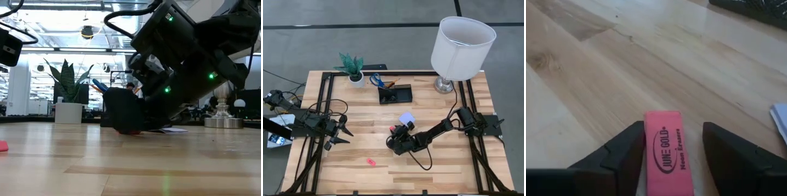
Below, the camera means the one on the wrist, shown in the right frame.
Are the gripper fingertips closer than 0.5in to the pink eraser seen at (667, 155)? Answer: Nope.
